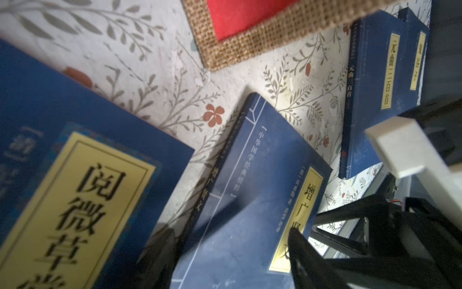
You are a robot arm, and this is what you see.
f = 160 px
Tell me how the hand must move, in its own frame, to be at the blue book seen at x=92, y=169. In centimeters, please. 5.2 cm to the left, 5.3 cm up, 1.2 cm back
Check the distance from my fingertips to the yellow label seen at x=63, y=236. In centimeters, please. About 7.4 cm
